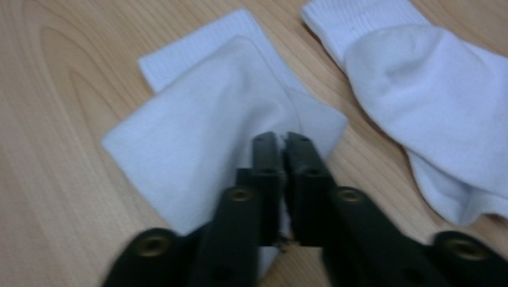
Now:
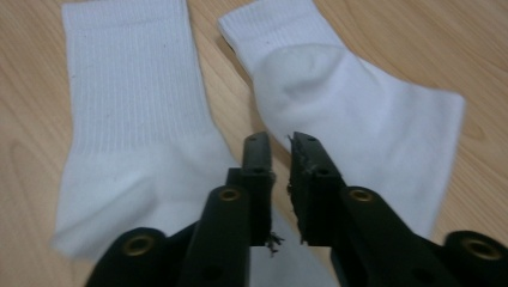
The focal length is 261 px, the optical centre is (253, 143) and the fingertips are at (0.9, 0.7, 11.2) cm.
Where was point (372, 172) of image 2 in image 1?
[488, 159]
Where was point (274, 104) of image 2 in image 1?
[375, 88]
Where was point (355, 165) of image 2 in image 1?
[469, 151]
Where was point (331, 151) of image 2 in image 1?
[438, 137]
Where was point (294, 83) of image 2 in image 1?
[396, 64]
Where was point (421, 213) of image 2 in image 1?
out of view
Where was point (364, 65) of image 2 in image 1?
[465, 44]
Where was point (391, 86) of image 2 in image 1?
[499, 66]
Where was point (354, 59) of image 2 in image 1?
[454, 38]
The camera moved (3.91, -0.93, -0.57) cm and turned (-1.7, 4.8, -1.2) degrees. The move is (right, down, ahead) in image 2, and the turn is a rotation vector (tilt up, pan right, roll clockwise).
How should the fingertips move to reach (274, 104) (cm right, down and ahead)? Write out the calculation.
Match in image 1: (375, 88)
Lens distortion: small
Without the rotation = (375, 88) rotated by (1.7, -4.8, 1.2) degrees = (351, 84)
Shift in x = 351 - 274 = 77 px
Pixels from centre = 351 - 253 = 98 px
Depth = (focal length · move right - pixels from centre · move ahead) / shift = (261 · 3.91 - 98 · (-0.57)) / 77 = (1020.51 - (-55.86)) / 77 = 1076.37 / 77 = 14.0 cm
Right of the camera = (x - centre x) · depth / focal length = (274 - 253) · 14.0 / 261 = 1.1 cm
Down from the camera = (y - centre y) · depth / focal length = (104 - 143) · 14.0 / 261 = -2.1 cm
Offset = (right, down, depth) - fingertips = (1.1, -2.1, 14.0) - (0.9, 0.7, 11.2) = (0.2, -2.8, 2.8) cm
Between the fingers? no
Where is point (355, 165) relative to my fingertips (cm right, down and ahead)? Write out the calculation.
Match in image 1: (469, 151)
Lens distortion: small
Without the rotation = (469, 151) rotated by (1.7, -4.8, 1.2) degrees = (434, 147)
Shift in x = 434 - 355 = 79 px
Pixels from centre = 434 - 253 = 181 px
Depth = (focal length · move right - pixels from centre · move ahead) / shift = (261 · 3.91 - 181 · (-0.57)) / 79 = (1020.51 - (-103.17)) / 79 = 1123.68 / 79 = 14.2 cm
Right of the camera = (x - centre x) · depth / focal length = (355 - 253) · 14.2 / 261 = 5.5 cm
Down from the camera = (y - centre y) · depth / focal length = (165 - 143) · 14.2 / 261 = 1.2 cm
Offset = (right, down, depth) - fingertips = (5.5, 1.2, 14.2) - (0.9, 0.7, 11.2) = (4.6, 0.5, 3.0) cm
Between the fingers? no
